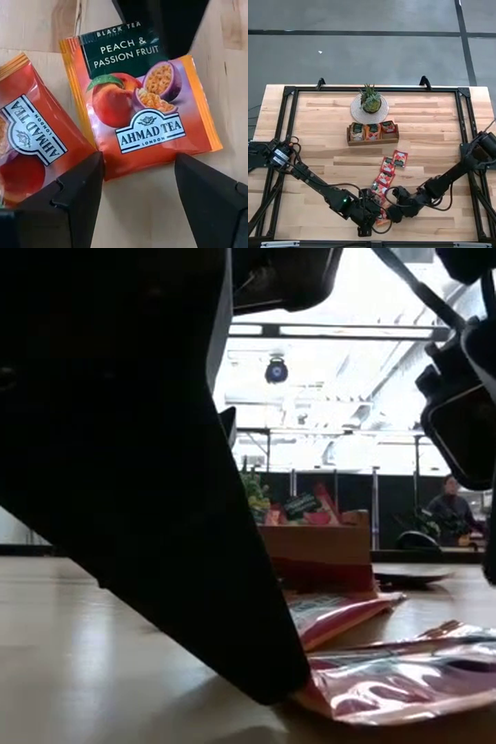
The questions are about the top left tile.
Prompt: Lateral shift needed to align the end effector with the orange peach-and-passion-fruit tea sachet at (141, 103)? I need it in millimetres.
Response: left 1 mm

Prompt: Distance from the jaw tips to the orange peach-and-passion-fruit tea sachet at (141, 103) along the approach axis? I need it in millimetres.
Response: 7 mm

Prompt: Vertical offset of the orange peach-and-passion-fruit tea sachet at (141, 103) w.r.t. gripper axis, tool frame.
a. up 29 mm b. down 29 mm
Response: a.

